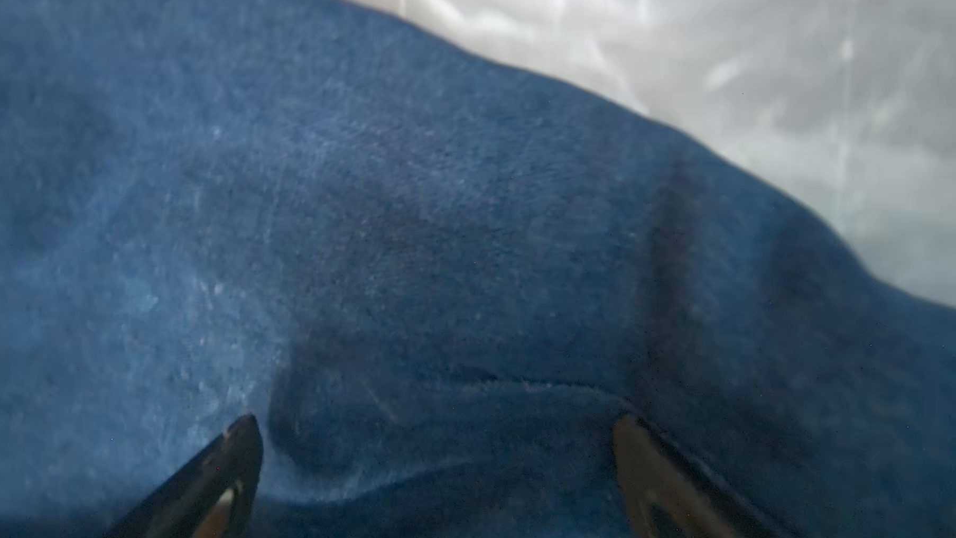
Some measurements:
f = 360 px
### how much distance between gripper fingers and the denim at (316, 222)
6.4 centimetres

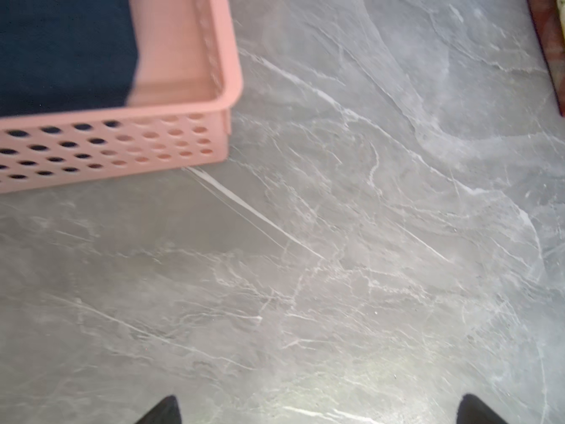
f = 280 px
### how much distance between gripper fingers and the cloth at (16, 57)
28.2 centimetres

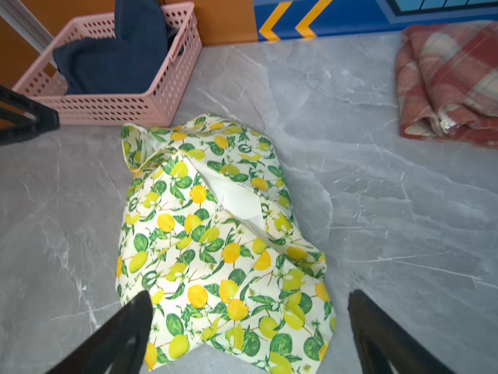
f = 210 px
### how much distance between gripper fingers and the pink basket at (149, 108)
36.1 centimetres

